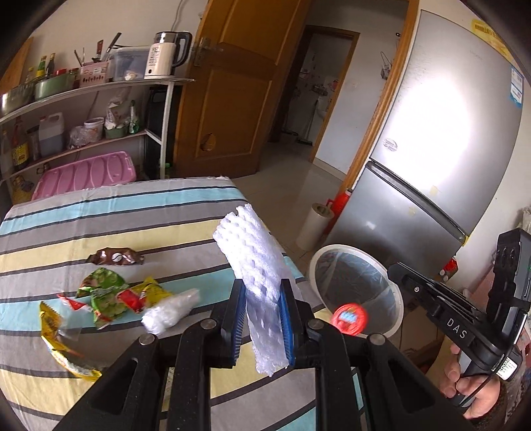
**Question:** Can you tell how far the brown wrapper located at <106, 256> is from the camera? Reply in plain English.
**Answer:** Along the camera's viewing axis, the brown wrapper located at <106, 256> is 205 mm out.

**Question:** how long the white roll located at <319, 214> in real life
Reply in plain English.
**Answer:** The length of the white roll located at <319, 214> is about 272 mm.

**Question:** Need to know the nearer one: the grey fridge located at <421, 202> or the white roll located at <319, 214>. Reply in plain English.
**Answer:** Comparing the grey fridge located at <421, 202> and the white roll located at <319, 214>, the smaller distance from the camera belongs to the grey fridge.

